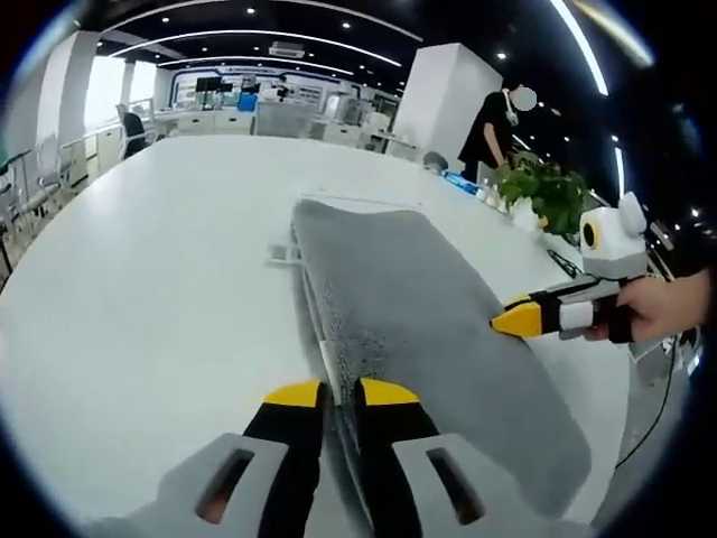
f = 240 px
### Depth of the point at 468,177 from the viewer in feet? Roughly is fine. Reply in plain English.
The camera is separated from the point at 468,177 by 5 feet.

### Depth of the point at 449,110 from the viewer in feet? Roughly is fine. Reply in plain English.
The camera is separated from the point at 449,110 by 8 feet.

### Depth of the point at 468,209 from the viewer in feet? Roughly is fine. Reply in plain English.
The camera is separated from the point at 468,209 by 2 feet.

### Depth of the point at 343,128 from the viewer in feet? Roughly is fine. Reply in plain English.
The camera is separated from the point at 343,128 by 7 feet.

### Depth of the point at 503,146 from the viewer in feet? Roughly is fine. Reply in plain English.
The camera is separated from the point at 503,146 by 4 feet.

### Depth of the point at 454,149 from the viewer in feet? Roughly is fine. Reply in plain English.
The camera is separated from the point at 454,149 by 9 feet.

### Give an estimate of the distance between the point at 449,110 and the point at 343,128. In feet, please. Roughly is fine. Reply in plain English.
In the real scene, the point at 449,110 and the point at 343,128 are separated by 5 feet, point to point.

